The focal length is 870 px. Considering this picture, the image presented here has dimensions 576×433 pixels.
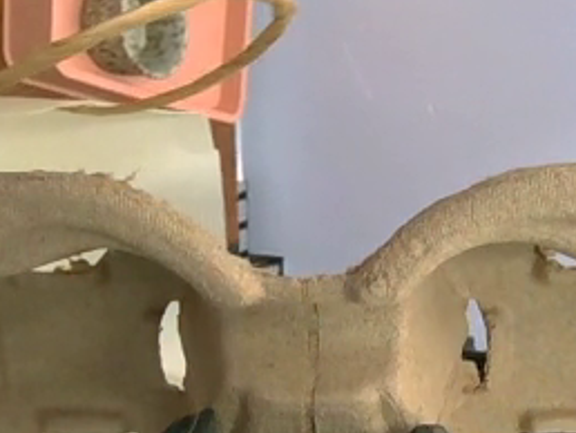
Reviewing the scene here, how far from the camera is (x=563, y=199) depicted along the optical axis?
0.123m

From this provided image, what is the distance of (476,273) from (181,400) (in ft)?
0.209

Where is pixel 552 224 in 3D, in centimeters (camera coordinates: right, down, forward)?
(3.9, 0.1, 12.4)

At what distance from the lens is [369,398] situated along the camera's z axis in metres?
0.138

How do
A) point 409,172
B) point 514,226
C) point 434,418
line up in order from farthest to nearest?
point 409,172
point 434,418
point 514,226

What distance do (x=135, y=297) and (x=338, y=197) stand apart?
68.5 centimetres

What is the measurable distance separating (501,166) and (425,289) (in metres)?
0.646

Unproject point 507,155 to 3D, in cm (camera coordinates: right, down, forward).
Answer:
(19.5, -5.4, 76.2)

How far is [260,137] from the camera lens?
0.884 meters

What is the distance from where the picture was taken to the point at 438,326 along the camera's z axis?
0.154 metres

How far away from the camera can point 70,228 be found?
137mm

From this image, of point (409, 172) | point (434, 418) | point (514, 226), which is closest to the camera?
point (514, 226)

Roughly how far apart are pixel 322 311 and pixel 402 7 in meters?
0.689

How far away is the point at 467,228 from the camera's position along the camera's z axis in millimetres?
126

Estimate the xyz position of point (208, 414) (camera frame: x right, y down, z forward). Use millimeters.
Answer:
(-12, 32, 138)

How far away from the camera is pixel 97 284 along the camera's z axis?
0.174m

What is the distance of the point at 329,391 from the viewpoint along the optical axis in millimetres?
138

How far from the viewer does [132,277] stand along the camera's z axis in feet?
0.566

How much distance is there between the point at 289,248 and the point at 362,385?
75.4 cm

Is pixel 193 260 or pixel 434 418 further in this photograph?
pixel 434 418

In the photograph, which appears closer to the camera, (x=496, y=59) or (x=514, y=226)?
(x=514, y=226)

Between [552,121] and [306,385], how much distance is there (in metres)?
0.649

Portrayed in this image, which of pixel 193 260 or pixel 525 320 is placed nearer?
pixel 193 260
